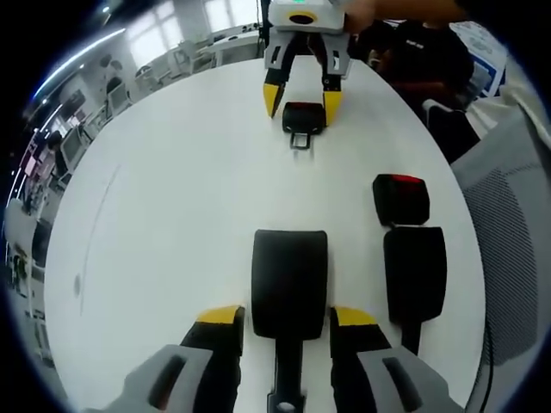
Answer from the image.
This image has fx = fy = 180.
If I'm looking through this camera, how far away is the spot at pixel column 339, row 95 in mm?
It's about 173 millimetres away.
hey which is further back, the spot at pixel column 381, row 227 or the spot at pixel column 277, row 237
That's the spot at pixel column 381, row 227.
What's the spatial distance between the spot at pixel column 219, row 155 and the spot at pixel column 260, row 219 in mm?
About 107 millimetres, straight-line.
For this image, is the camera closer to the spot at pixel column 159, row 258 or not, when compared with the spot at pixel column 346, row 89? Return a boolean.
True
Pick the nearer of the spot at pixel column 219, row 155 and the spot at pixel column 260, row 219.
The nearer one is the spot at pixel column 260, row 219.
So how far is the spot at pixel column 159, row 258 from the spot at pixel column 277, row 237 in mm?
The distance is about 131 millimetres.
Kindly provide the distance between the spot at pixel column 339, row 95 and the spot at pixel column 381, row 227. Measure in mm.
roughly 159 millimetres
